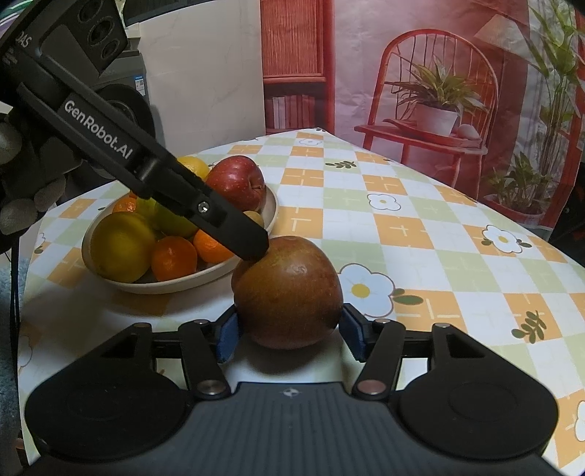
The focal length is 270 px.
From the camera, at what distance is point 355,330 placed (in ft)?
0.338

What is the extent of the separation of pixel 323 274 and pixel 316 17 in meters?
0.756

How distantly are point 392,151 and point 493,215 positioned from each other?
0.538m

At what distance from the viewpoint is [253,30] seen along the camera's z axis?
0.831m

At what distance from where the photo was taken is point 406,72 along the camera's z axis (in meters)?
0.610

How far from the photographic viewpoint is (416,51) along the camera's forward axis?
0.564 m

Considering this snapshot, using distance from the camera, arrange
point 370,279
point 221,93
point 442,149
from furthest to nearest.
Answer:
point 221,93, point 442,149, point 370,279

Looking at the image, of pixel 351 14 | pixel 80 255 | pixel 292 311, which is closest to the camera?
pixel 292 311

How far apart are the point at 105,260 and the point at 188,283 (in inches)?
2.63

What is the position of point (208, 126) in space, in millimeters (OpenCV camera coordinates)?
(-372, -514, 1107)

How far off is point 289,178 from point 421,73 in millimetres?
597

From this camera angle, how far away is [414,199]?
30.8cm

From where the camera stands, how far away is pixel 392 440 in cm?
3.7

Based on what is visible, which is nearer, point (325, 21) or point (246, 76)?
point (325, 21)

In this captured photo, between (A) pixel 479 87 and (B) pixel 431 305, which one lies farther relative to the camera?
(A) pixel 479 87

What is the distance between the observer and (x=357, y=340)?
0.328 ft

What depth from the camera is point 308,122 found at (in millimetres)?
747

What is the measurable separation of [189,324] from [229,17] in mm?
1190

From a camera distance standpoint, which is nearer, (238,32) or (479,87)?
(479,87)

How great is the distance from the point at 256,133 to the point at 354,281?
1037 millimetres

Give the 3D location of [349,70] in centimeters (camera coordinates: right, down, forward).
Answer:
(16.3, -47.4, 63.8)

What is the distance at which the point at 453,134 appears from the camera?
68.4 centimetres

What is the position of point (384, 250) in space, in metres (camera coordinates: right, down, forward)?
(0.082, 0.009, 0.230)
